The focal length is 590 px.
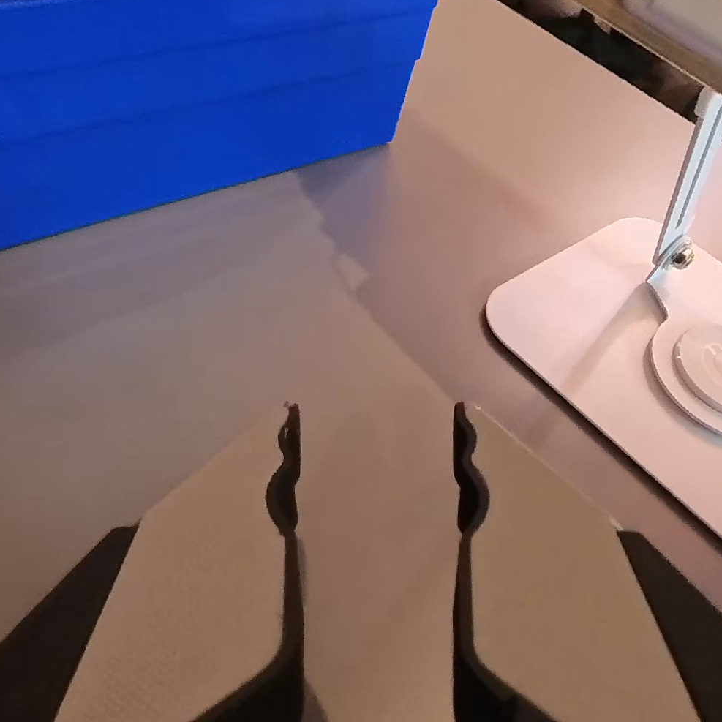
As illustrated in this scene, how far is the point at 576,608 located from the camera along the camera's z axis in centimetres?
7.4

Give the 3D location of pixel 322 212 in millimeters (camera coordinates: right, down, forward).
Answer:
(-20, -78, 352)

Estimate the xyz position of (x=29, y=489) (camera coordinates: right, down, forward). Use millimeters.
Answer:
(-123, 50, 219)

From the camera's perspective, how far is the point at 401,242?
0.345m

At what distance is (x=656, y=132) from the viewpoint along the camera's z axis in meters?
0.470

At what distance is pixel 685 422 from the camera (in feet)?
0.916

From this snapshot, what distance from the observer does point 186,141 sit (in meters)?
0.314

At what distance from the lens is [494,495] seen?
0.097 meters

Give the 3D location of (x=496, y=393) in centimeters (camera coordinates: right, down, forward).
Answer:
(6.6, 1.9, 28.1)

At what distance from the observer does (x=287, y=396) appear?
0.864 ft

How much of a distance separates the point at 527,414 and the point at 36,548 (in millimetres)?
210

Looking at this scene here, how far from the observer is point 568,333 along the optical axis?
31.0 centimetres

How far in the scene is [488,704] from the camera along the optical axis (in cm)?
6.4
